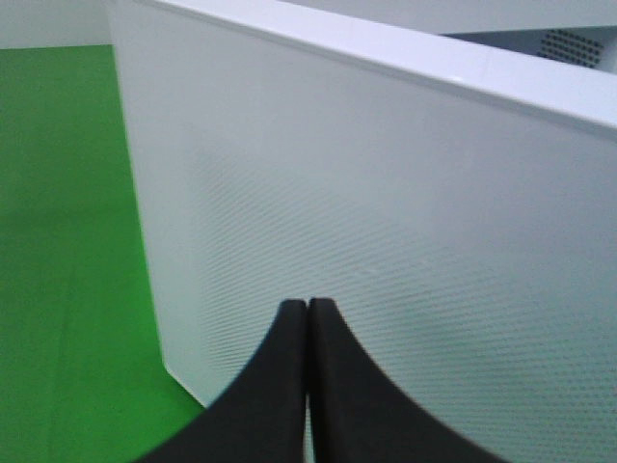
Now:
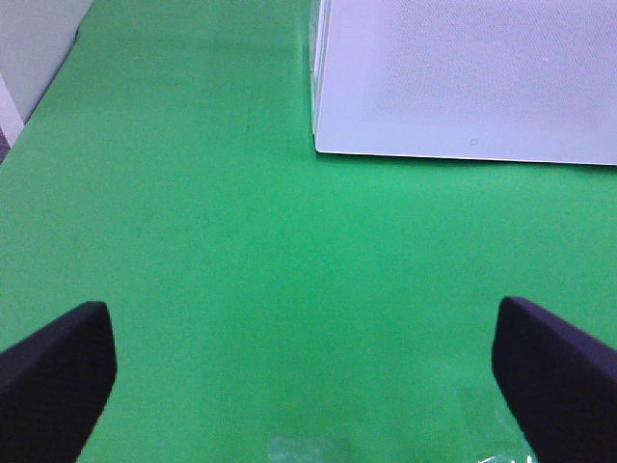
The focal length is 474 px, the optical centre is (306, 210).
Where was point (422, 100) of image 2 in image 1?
hidden
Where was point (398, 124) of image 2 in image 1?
hidden
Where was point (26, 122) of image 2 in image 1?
out of view
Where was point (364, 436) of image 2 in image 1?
out of view
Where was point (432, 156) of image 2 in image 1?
hidden
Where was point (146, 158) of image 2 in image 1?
out of view
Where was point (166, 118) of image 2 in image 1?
out of view
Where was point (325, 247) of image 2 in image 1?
out of view
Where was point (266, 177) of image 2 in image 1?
out of view
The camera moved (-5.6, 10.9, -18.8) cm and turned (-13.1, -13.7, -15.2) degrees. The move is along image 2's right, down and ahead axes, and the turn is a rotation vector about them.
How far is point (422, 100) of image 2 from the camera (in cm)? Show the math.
Match in image 1: hidden, so can't triangulate
Depth ≈ 46.8 cm
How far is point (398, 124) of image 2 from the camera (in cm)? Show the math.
Match in image 1: hidden, so can't triangulate
Depth ≈ 48.8 cm
